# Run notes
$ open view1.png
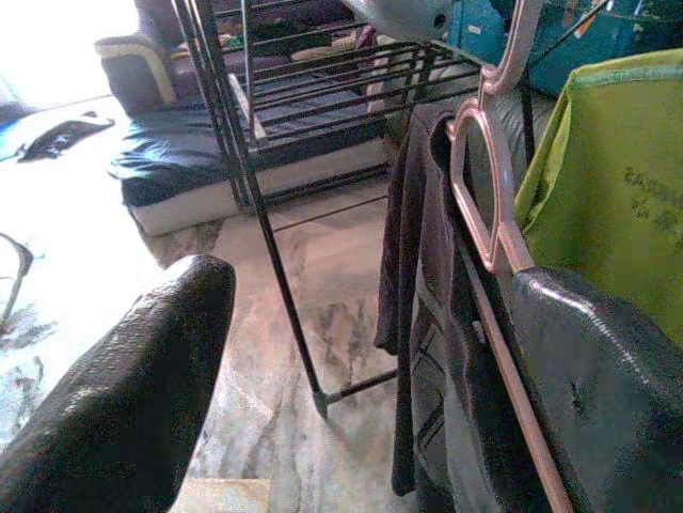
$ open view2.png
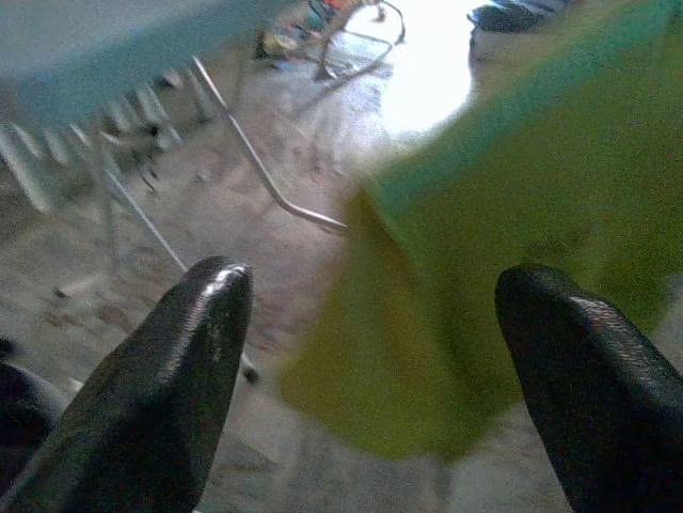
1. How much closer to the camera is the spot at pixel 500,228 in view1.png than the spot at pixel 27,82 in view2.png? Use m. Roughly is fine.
0.13
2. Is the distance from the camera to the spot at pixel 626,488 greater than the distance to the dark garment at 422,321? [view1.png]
No
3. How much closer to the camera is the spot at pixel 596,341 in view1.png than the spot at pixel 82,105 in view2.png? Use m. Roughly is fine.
0.27
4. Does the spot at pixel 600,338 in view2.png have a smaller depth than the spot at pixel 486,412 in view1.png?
Yes
